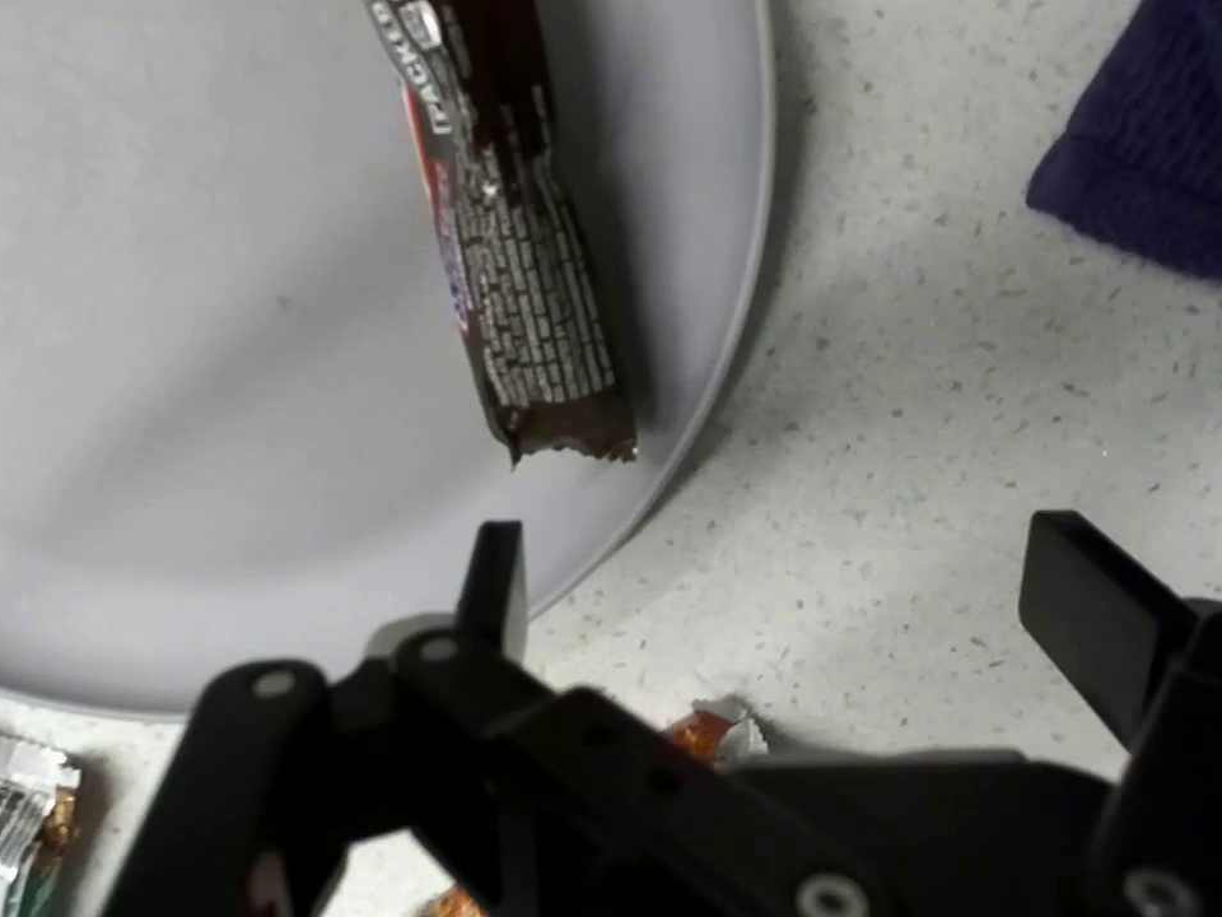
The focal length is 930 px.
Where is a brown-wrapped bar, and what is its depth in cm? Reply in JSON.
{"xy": [528, 279], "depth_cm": 17.1}
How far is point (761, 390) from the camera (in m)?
0.215
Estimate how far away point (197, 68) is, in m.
0.184
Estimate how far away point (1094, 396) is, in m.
0.216
